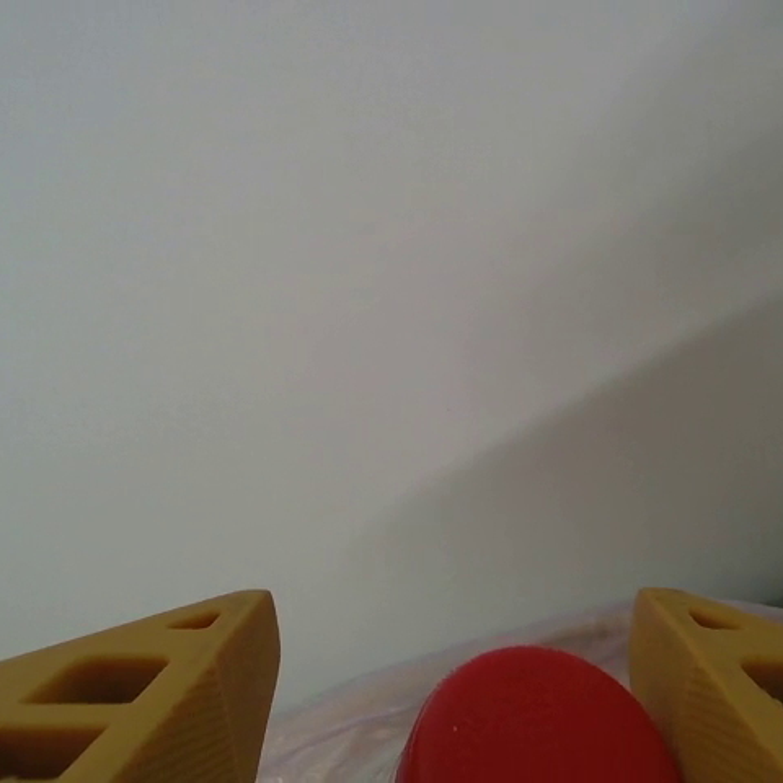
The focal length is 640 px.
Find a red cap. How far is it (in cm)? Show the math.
Location: (524, 713)
Opposite edges: (420, 714), (646, 714)
Apparent size = 646 - 420 = 226 px
Real size: about 2.8 cm
Depth = focal length * real size / apparent size = 640 * 2.8 / 226 = 7.9 cm
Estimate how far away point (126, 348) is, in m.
0.301
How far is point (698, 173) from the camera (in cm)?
23.7
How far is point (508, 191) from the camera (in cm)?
24.4
